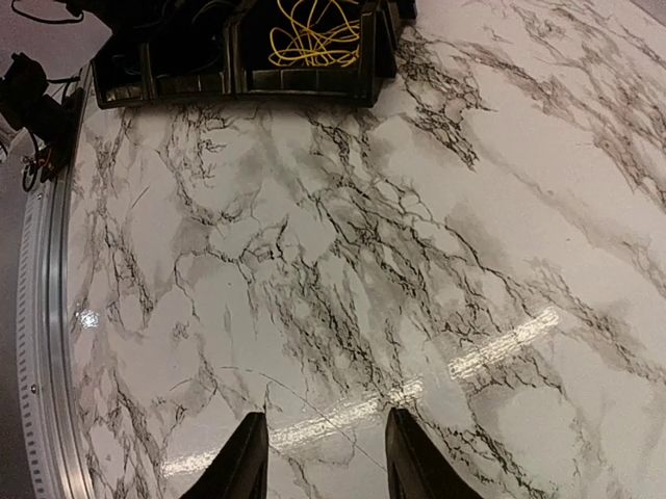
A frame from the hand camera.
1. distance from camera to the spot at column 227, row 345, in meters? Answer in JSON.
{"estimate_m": 0.229}
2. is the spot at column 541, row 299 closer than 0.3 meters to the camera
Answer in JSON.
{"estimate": true}
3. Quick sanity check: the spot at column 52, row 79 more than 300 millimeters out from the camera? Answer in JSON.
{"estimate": true}
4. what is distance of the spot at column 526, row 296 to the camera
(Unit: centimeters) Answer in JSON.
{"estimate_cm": 18.4}
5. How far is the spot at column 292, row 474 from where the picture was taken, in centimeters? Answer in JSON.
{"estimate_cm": 18.4}
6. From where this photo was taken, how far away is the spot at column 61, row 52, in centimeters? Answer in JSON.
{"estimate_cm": 51.3}
